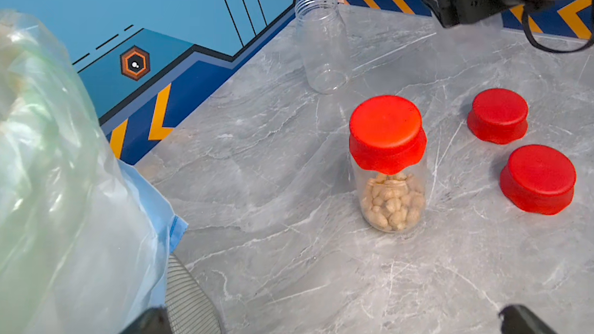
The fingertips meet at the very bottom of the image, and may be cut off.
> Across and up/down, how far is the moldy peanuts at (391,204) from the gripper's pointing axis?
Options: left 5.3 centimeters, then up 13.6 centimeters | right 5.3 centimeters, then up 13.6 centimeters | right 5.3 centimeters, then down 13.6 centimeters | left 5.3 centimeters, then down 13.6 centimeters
right 5.3 centimeters, then down 13.6 centimeters
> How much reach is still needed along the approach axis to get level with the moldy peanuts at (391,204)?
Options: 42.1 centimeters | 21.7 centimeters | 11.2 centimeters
21.7 centimeters
